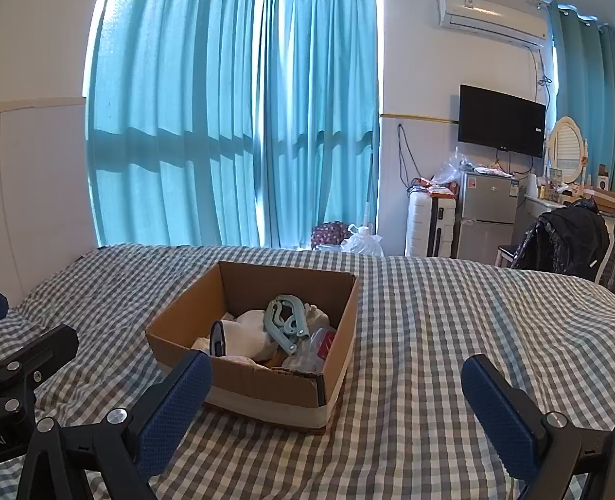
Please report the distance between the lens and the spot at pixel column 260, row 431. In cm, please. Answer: Around 30.3 centimeters.
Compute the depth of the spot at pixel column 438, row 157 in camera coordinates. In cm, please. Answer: Approximately 198.1 centimeters.
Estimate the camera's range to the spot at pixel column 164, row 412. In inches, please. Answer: About 2.5 inches from the camera.
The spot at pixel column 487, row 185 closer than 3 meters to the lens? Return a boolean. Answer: True
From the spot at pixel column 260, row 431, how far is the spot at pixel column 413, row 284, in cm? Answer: 36.9 centimeters
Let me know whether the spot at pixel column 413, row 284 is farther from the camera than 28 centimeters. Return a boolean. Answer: True
